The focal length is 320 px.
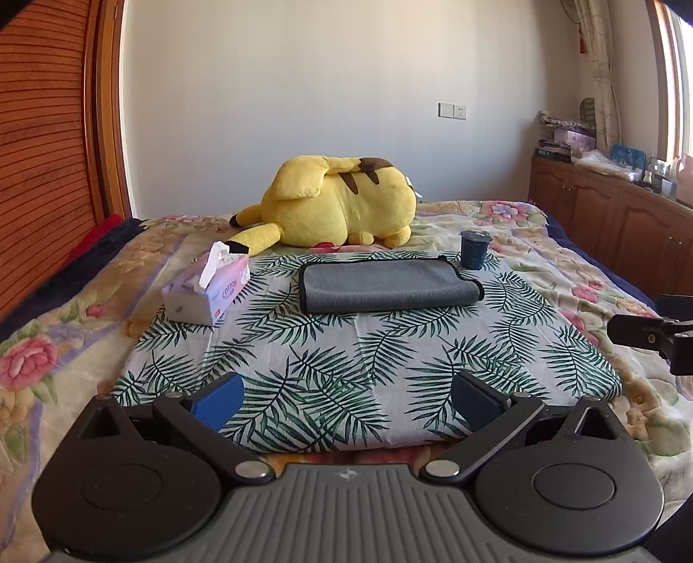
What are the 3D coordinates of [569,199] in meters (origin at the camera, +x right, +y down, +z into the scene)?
(1.118, -0.511, 1.306)

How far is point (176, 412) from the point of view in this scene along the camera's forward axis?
8.0 cm

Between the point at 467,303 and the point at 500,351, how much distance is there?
0.111 metres

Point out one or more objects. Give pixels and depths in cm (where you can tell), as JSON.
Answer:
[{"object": "wooden headboard", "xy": [43, 143]}, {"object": "grey towel", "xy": [386, 287], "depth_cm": 49.7}, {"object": "dark blue cup", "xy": [474, 250], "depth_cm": 56.7}, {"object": "yellow plush toy", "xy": [342, 204], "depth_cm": 69.9}, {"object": "tissue box", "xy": [208, 290], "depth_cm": 39.3}, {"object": "palm-leaf cloth", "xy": [347, 360], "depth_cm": 35.7}]

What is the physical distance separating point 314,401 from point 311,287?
22.0cm

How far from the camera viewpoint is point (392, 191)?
69.7 cm

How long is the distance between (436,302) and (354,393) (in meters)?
0.209

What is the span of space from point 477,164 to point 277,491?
6.122 feet

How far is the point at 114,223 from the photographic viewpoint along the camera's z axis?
69.2 cm

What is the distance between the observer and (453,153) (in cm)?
154.8

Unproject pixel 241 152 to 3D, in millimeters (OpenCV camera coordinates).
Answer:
(-552, -753, 1454)

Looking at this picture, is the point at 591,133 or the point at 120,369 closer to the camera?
the point at 120,369

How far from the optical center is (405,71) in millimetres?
1312

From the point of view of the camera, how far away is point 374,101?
138.7 cm

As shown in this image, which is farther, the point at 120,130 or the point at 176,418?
the point at 120,130

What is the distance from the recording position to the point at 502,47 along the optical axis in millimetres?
1226

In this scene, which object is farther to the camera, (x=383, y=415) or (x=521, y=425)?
(x=383, y=415)

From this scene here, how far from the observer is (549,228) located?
887 mm
